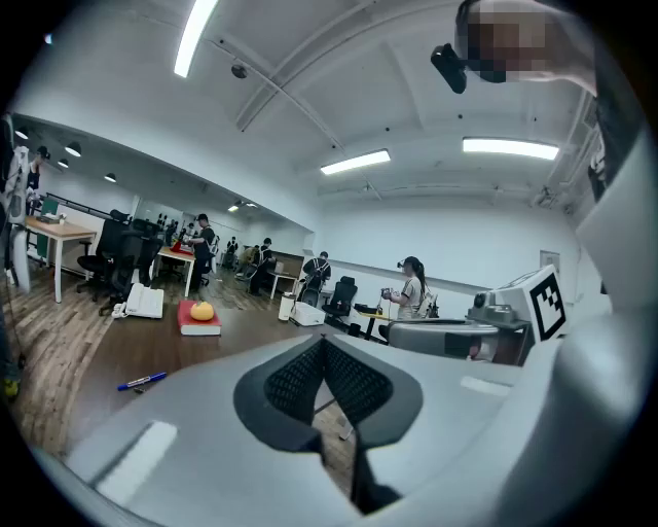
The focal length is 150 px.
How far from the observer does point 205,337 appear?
1.646 ft

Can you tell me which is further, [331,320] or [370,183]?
[331,320]

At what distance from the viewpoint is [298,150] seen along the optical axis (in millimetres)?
2910

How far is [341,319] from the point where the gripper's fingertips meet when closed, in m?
3.505

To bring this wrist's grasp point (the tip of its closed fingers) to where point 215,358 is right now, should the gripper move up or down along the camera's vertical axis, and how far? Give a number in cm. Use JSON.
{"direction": "down", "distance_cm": 28.0}

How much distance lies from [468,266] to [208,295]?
5095mm

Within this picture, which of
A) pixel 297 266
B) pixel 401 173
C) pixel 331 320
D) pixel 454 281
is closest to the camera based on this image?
pixel 454 281

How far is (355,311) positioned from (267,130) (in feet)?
13.810

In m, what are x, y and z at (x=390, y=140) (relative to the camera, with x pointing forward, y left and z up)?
(2.037, -1.064, 1.961)

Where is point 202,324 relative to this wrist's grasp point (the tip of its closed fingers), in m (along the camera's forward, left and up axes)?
(0.400, 0.510, -0.208)

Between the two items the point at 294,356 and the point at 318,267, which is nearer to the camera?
the point at 294,356

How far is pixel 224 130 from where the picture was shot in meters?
2.142

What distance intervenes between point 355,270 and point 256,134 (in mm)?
3744

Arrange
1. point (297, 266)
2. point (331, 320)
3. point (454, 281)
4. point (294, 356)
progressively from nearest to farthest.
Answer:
1. point (294, 356)
2. point (454, 281)
3. point (331, 320)
4. point (297, 266)

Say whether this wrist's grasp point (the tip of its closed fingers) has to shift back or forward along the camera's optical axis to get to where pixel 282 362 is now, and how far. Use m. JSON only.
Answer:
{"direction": "back", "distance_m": 0.040}

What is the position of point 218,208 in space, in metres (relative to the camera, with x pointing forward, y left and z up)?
(5.154, 4.113, 2.034)

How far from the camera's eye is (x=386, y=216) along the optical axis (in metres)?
3.248

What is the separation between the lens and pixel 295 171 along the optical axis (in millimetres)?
3531

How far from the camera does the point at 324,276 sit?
10.066 feet

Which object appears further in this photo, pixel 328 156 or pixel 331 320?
pixel 331 320

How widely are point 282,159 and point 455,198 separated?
383.6 cm

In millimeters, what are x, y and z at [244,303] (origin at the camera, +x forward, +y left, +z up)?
(3286, 1862, -979)

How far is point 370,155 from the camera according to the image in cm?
195.9

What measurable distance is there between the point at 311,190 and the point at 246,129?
2165 millimetres

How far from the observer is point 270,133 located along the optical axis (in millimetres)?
2525

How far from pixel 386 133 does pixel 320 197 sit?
8.261 feet

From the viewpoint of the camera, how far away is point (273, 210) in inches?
132.77
